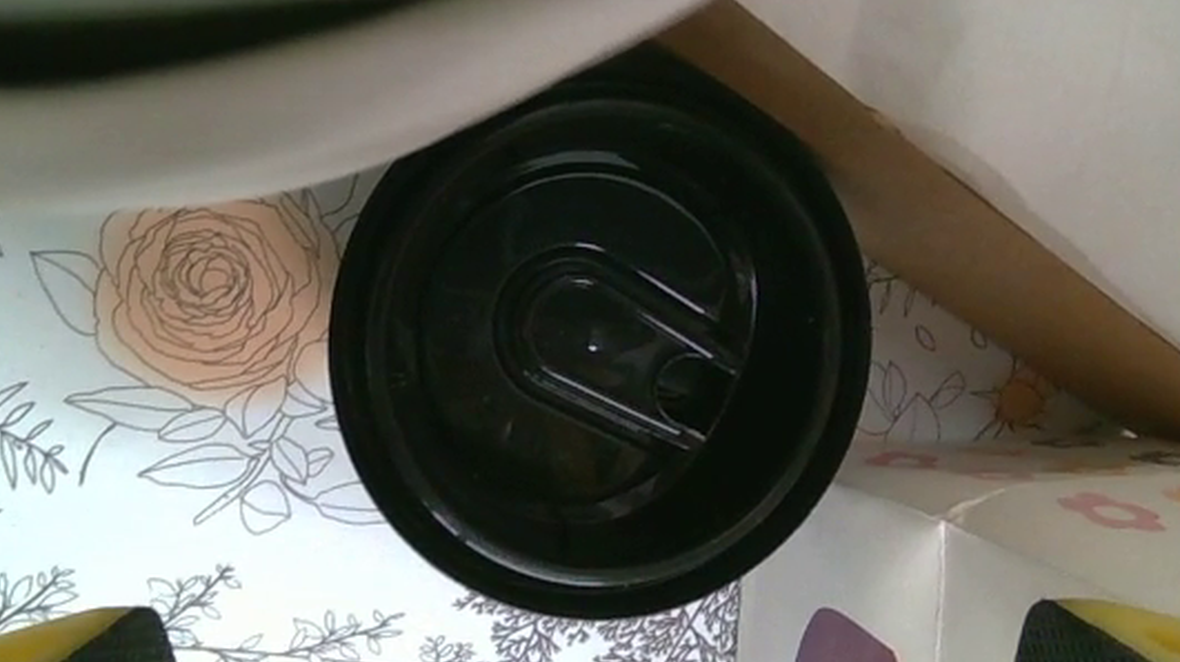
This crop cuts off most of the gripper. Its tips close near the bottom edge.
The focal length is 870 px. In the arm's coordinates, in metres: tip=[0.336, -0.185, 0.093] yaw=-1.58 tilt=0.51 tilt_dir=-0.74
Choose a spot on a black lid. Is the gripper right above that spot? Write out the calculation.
Black lid: pixel (603, 358)
Where the gripper would land: (487, 519)
Gap right in the picture ≈ 0.025 m
Gap up in the picture ≈ 0.023 m
Picture right, in the arm's axes = (cos(yaw), sin(yaw)) = (cos(-1.58), sin(-1.58)) = (-0.009, -1.000)
Picture up, in the arm's axes = (-sin(yaw), cos(yaw)) = (1.000, -0.009)
Move = gap right × picture right + gap up × picture up = 0.025 × (-0.009, -1.000) + 0.023 × (1.000, -0.009) = (0.023, -0.025) m
New position = tip + move = (0.336, -0.185) + (0.023, -0.025) = (0.359, -0.210) m
Length of the move = √(0.023² + (-0.025)²) = 0.034 m
Lined up (within 0.02 m)? 0.034 ≥ 0.02, so no
